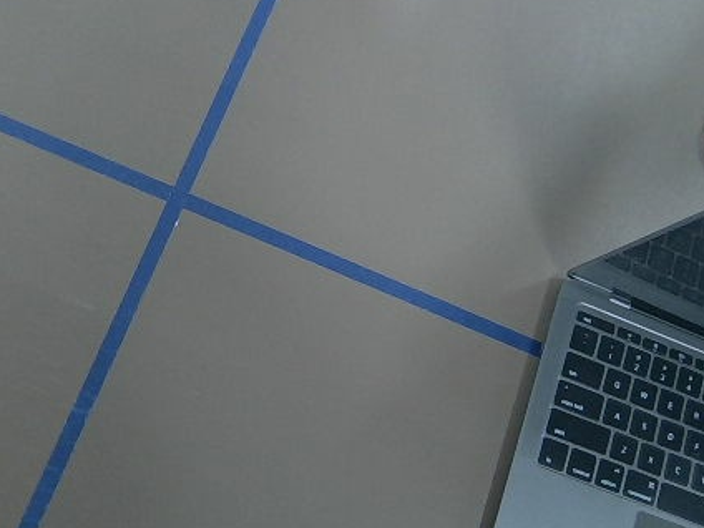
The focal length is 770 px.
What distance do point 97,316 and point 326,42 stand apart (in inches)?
9.01

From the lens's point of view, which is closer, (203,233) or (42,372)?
(42,372)

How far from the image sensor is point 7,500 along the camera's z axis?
1.349 feet

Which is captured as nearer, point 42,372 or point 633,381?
point 42,372

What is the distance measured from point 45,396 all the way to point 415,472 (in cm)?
22.0

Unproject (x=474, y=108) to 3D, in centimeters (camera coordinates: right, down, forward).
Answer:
(8.1, -10.4, 52.0)

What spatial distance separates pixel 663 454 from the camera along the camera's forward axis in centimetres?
49.2

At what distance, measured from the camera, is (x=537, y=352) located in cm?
49.5

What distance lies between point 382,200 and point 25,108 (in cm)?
22.5

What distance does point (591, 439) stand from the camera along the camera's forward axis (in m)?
0.48

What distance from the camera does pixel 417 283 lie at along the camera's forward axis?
0.49 meters

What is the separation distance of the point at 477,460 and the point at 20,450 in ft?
0.87

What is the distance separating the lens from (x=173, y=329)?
449mm

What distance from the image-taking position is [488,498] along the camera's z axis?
0.47 meters

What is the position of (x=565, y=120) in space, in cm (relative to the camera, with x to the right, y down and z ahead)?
(14.5, -9.8, 53.3)

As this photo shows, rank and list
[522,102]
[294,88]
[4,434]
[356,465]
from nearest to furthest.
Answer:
[4,434], [356,465], [294,88], [522,102]

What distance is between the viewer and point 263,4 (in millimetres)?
502

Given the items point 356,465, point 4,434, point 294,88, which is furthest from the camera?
point 294,88

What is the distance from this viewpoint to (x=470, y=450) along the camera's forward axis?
47.3 centimetres

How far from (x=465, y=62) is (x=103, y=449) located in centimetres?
33.8

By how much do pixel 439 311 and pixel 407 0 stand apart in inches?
8.36

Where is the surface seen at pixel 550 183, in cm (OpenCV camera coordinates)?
(13.2, -5.4, 52.1)
